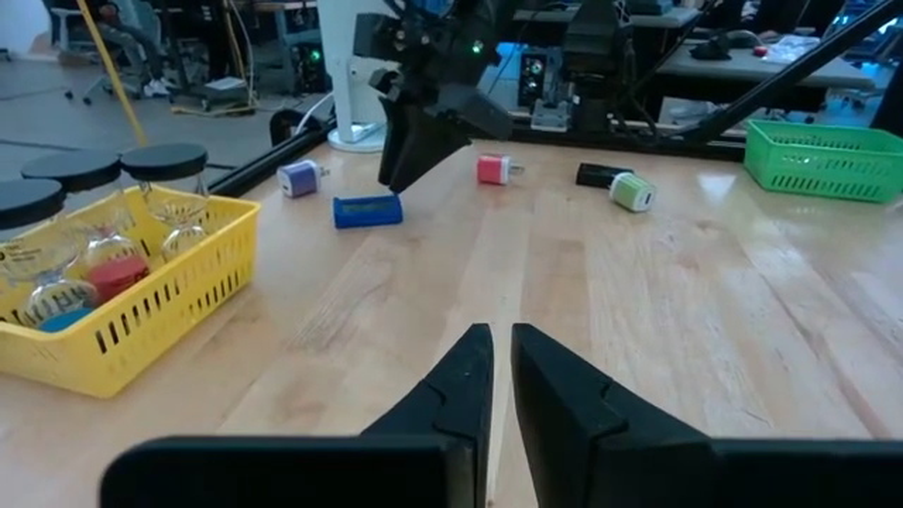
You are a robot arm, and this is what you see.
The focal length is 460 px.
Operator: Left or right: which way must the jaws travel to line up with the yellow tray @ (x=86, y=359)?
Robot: Left, I think.
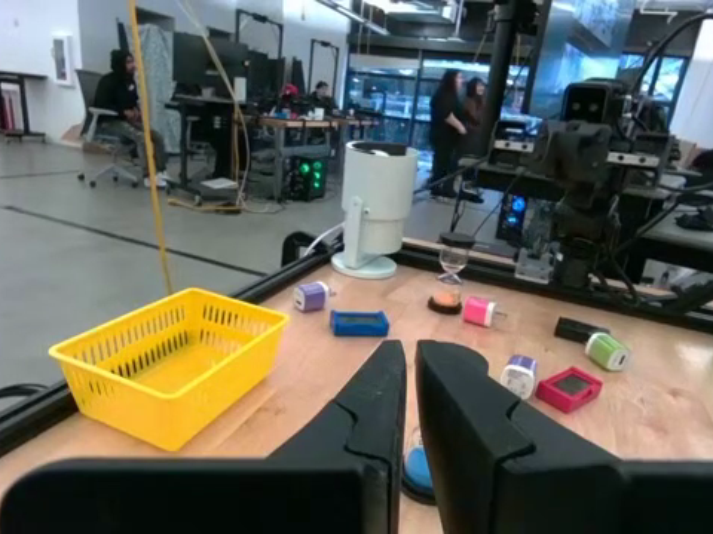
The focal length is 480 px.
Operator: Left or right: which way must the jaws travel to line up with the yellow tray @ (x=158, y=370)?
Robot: Left, I think.
